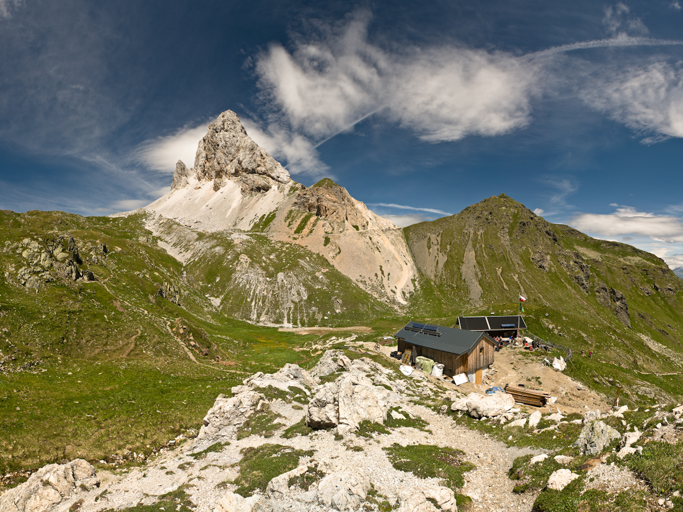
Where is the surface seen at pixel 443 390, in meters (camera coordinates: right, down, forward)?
(13.23, 17.57, 36.56)

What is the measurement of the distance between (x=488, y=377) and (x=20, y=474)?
5206cm

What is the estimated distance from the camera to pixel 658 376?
6862 centimetres

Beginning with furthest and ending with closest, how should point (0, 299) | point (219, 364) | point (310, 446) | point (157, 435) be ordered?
1. point (219, 364)
2. point (0, 299)
3. point (157, 435)
4. point (310, 446)

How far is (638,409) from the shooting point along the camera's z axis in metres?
20.0

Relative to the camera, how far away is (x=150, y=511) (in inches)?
588

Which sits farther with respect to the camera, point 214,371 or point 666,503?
point 214,371

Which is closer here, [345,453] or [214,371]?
[345,453]

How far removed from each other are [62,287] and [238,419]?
37067 millimetres

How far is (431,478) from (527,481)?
5.18 meters

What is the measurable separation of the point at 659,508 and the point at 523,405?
2722cm

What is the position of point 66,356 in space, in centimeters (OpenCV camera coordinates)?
(-3254, 1206, 3344)

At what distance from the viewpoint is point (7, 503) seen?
1533cm

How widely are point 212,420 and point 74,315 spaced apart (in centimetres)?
2859

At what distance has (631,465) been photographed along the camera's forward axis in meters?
12.7

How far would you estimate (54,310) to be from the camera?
3730 centimetres

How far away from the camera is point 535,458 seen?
17.1 meters

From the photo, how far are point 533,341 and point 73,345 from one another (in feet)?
248

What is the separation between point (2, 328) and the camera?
102 ft

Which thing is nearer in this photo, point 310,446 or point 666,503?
point 666,503

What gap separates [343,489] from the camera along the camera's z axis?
14.9 metres

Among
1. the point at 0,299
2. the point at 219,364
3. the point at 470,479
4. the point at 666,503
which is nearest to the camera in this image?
the point at 666,503

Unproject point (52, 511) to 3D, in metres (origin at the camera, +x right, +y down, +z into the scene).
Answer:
(-15.83, 14.07, 15.46)
